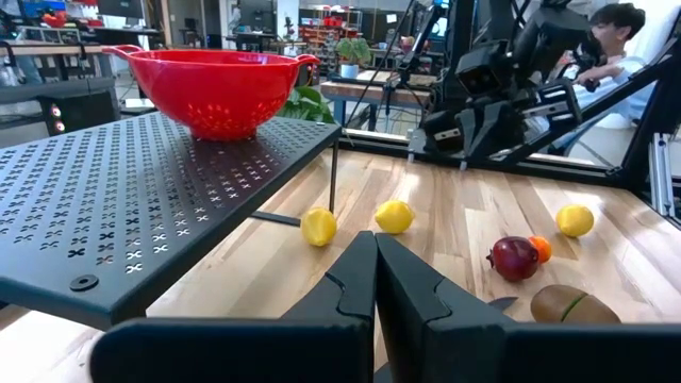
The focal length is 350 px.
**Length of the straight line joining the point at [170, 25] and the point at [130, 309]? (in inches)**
187.2

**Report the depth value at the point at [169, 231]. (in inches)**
7.0

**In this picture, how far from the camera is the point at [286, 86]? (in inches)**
12.3

